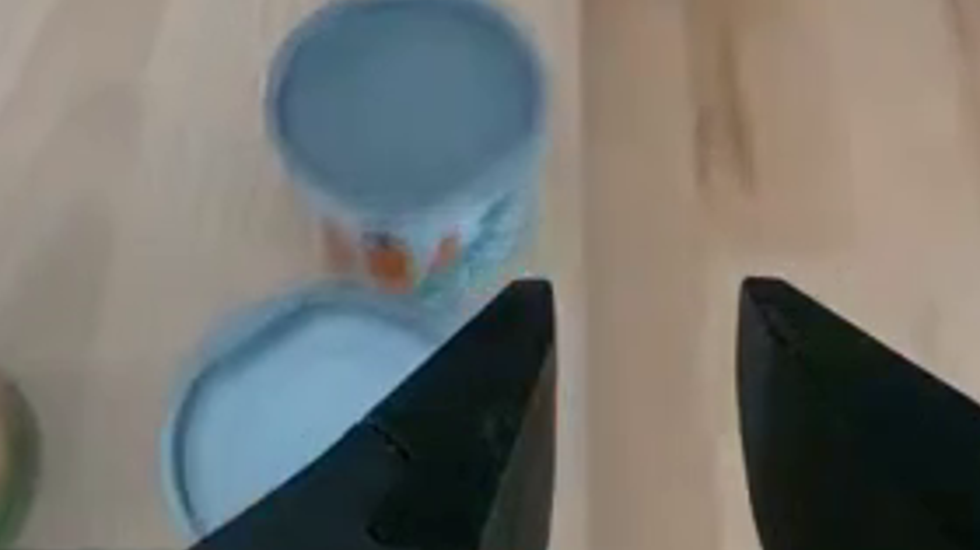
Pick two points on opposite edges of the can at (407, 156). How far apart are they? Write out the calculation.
Physical size ≈ 5.9 cm
Endpoints: (308, 201), (545, 96)
Apparent size = √((545 − 308)² + (201 − 96)²) = 259 px
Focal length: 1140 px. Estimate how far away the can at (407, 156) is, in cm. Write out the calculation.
Distance from the camera = focal length × physical size / apparent size = 1140 × 5.9 / 259 = 26.0 cm
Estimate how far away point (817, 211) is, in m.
0.365
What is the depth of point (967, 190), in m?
0.371
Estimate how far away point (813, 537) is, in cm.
8.3
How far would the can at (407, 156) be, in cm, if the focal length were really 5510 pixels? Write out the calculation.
Distance from the camera = focal length × physical size / apparent size = 5510 × 5.9 / 259 = 125.5 cm
